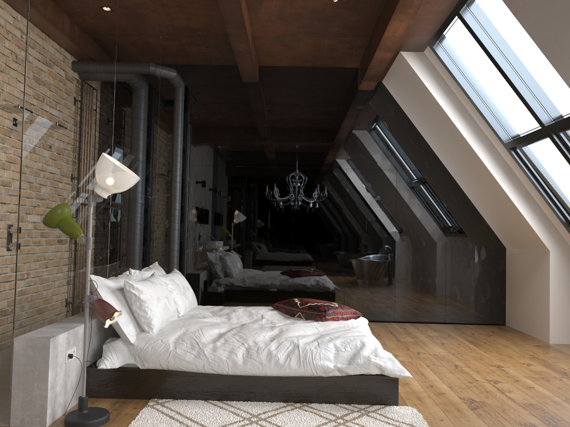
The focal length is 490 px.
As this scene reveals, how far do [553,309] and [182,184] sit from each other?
465cm

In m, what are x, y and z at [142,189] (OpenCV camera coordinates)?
(-1.48, -0.25, 5.13)

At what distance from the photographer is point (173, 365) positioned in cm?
325

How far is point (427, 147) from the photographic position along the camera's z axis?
6.54 metres

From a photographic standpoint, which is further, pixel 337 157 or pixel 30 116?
pixel 337 157

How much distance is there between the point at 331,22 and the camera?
521 cm

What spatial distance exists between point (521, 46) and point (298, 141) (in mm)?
3084

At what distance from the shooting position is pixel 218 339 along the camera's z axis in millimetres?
3415

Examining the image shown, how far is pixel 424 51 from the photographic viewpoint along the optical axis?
17.9 ft

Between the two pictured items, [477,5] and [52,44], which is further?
[477,5]

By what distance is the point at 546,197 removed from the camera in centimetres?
513

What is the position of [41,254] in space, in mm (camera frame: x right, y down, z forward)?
(-1523, 256, 3086)

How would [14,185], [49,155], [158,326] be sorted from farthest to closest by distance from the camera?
[14,185] > [158,326] > [49,155]

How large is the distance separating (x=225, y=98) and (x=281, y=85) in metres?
0.77

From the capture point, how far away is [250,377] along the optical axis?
3.27 meters

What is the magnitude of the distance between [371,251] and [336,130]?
166 cm

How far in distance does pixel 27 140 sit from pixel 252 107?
3980 mm

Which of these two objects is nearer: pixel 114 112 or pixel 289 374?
pixel 289 374

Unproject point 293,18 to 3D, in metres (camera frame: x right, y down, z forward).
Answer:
(0.09, -2.03, 5.12)

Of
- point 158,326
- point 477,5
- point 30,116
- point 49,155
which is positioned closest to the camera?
point 30,116

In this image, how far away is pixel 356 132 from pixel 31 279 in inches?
181

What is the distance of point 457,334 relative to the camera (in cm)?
570

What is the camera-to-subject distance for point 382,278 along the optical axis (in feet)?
21.3
